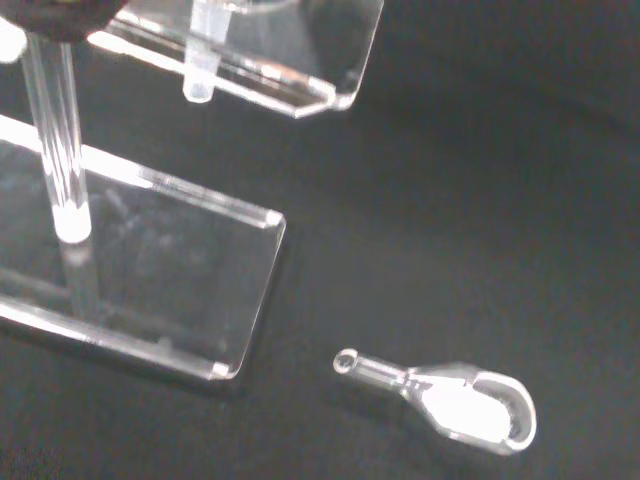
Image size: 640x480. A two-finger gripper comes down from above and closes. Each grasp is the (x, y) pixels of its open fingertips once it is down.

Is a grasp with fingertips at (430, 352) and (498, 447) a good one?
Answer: No

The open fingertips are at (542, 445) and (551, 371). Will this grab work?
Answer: No

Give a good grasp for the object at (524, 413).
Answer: [[449, 443], [465, 353]]

